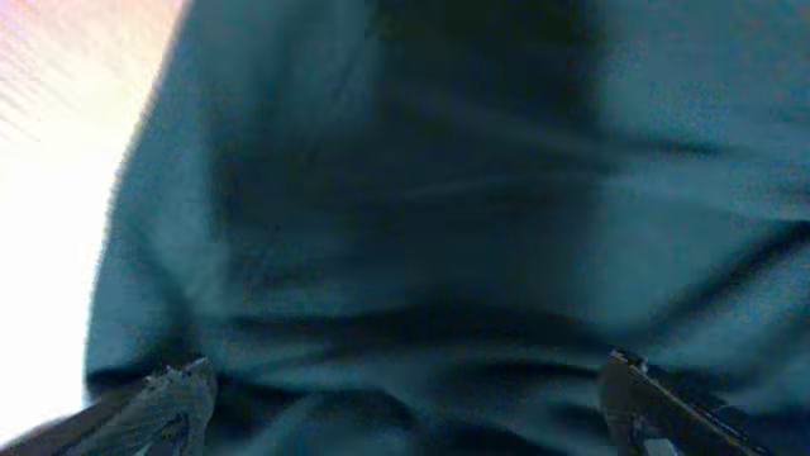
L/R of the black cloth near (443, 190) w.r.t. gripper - Right
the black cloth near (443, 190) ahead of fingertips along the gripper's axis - 9.4 cm
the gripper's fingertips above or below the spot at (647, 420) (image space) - Above
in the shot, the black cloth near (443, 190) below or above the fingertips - Above
